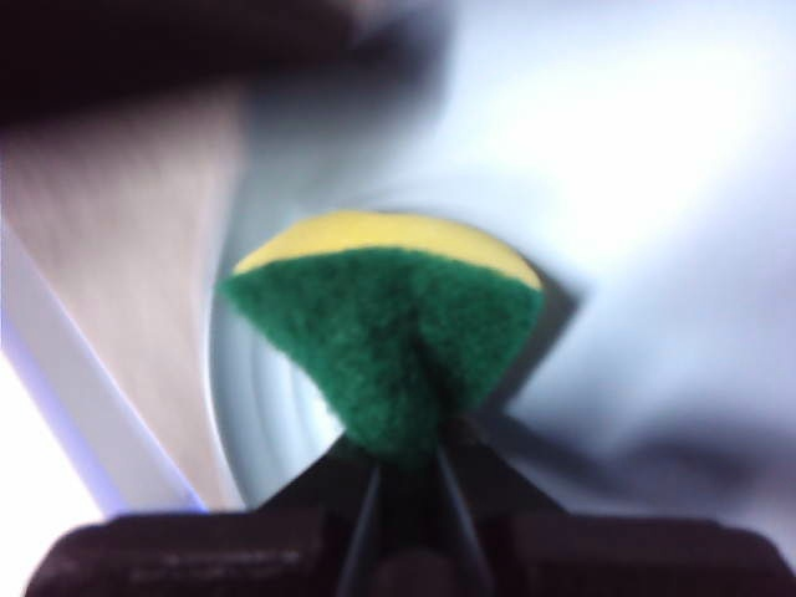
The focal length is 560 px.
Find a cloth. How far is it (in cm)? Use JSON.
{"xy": [387, 337], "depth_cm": 9.9}
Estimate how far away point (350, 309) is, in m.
0.099
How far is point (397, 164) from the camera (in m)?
0.131
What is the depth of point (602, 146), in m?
0.107
